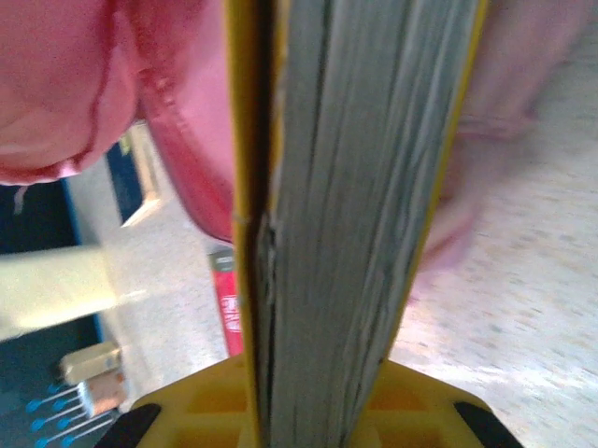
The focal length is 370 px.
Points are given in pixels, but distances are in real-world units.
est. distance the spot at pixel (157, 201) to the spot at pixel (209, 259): 0.136 meters
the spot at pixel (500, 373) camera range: 0.195 meters
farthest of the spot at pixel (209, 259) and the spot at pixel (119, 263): the spot at pixel (119, 263)
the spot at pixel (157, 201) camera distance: 0.463 meters
